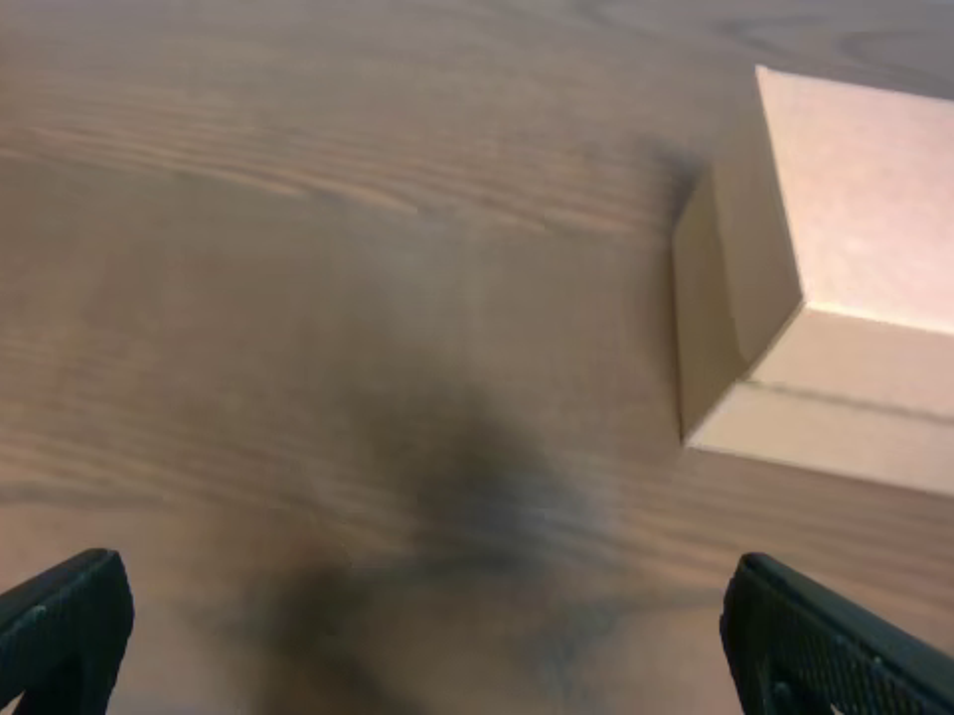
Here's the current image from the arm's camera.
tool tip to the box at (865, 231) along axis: 13.9 centimeters
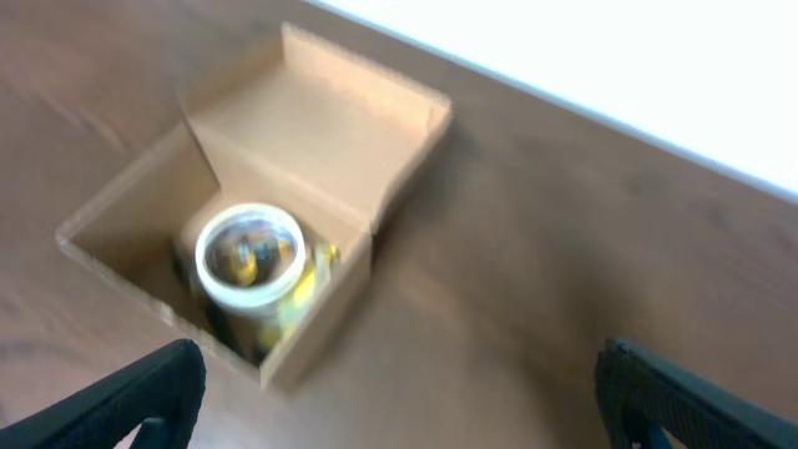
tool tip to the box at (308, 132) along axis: 29.1 centimeters
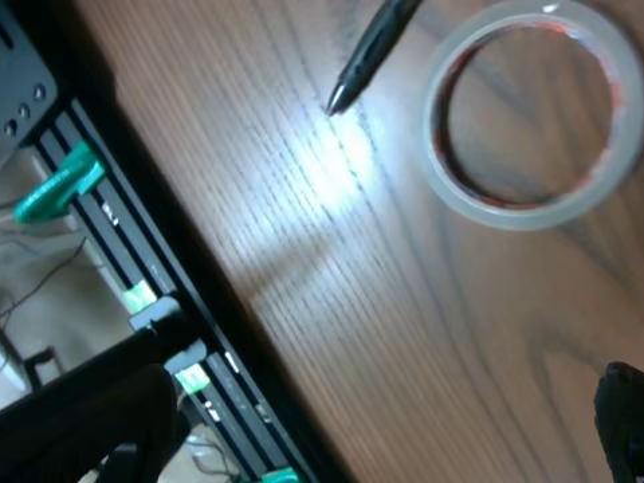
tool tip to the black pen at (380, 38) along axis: 14.1 centimeters
